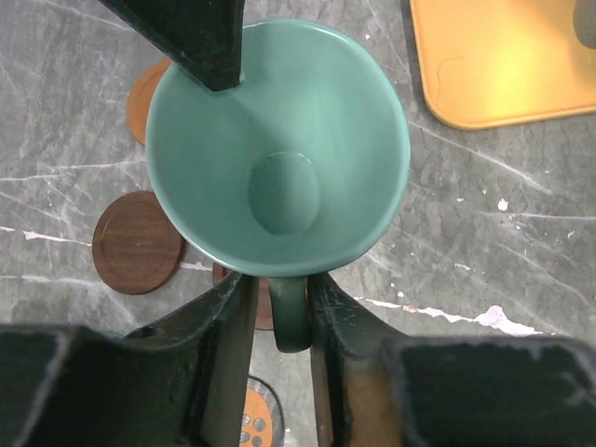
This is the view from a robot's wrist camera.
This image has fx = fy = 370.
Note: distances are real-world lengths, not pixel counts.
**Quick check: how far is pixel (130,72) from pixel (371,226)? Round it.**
about 0.33 m

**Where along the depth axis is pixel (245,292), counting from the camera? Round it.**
about 0.11 m

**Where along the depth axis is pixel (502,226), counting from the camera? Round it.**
about 0.26 m

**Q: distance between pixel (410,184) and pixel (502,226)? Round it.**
about 0.07 m

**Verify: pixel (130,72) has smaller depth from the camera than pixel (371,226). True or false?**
false

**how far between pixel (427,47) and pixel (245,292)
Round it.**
about 0.26 m

